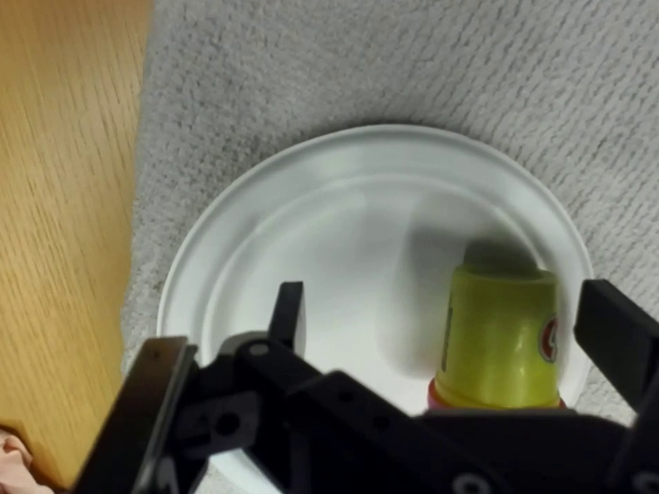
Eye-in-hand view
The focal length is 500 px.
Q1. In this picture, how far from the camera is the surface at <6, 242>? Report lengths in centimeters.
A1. ~36.2 cm

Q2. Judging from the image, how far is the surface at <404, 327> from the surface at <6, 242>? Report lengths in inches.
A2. ~11.9 in

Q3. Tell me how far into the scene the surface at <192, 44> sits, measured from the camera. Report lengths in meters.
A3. ~0.175 m

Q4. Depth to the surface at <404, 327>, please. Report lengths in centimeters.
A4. ~20.7 cm

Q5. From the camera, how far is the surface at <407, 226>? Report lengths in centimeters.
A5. ~19.3 cm

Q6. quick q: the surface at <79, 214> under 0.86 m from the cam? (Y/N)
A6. Y

